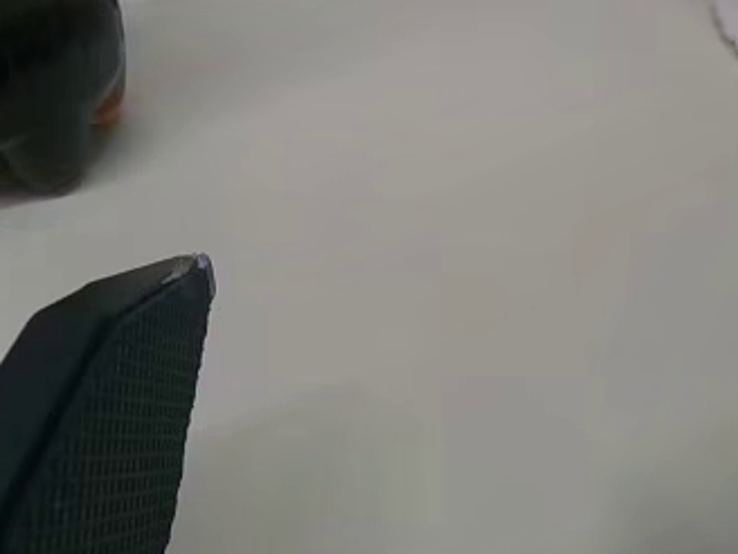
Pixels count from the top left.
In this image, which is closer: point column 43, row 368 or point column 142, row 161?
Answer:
Point column 43, row 368
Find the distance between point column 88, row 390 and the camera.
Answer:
About 72mm
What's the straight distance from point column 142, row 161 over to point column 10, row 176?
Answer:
About 29mm
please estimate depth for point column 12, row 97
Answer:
About 177mm
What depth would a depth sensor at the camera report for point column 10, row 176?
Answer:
About 207mm
